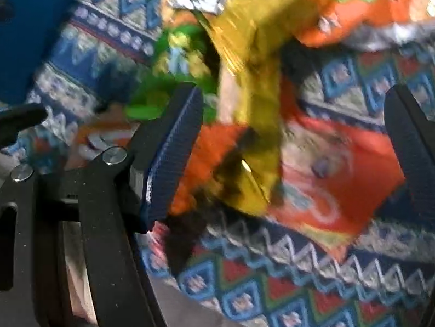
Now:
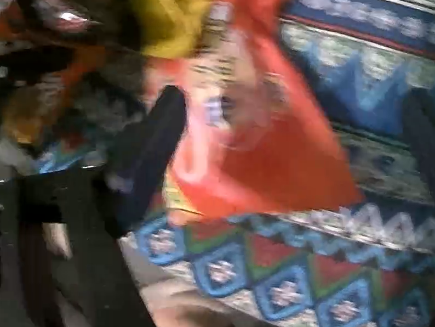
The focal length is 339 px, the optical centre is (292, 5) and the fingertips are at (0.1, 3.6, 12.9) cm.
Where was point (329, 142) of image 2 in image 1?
[367, 225]
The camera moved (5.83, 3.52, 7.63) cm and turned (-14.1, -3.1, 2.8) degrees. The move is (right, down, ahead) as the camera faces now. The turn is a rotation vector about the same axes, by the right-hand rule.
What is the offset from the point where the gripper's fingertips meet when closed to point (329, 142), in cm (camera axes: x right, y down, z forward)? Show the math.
In image 1: (367, 225)
Lens distortion: too large to triangulate
Depth ≈ 14.5 cm
Right of the camera ≈ 1.7 cm
Down from the camera ≈ 6.2 cm
From the fingertips = (right, down, depth) − fingertips = (1.7, 6.2, 14.5) − (0.1, 3.6, 12.9) = (1.6, 2.6, 1.6) cm
Is that point where the fingertips would close? no
